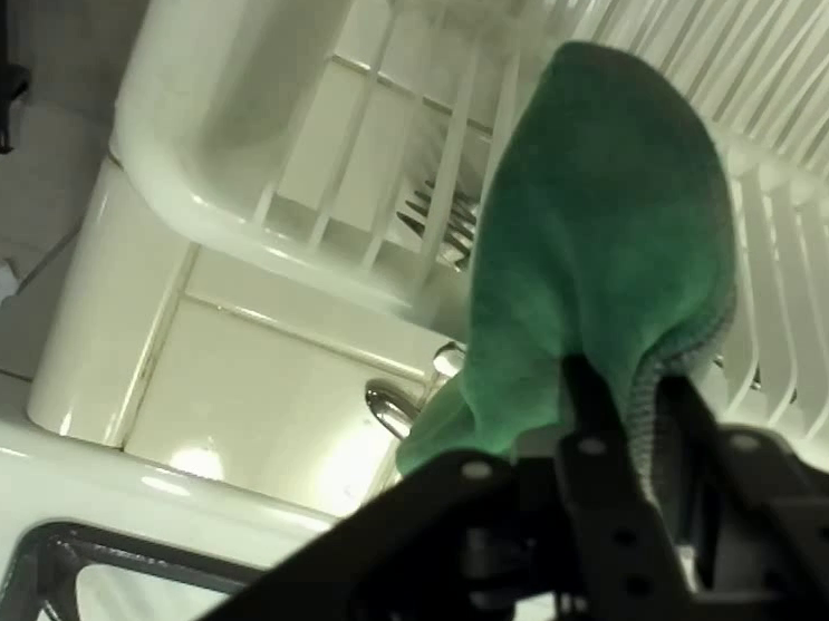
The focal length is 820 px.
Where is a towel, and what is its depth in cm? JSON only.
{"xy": [606, 268], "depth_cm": 14.8}
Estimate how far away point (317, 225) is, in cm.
21.2
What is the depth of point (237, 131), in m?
0.208
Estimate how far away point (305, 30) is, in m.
0.255
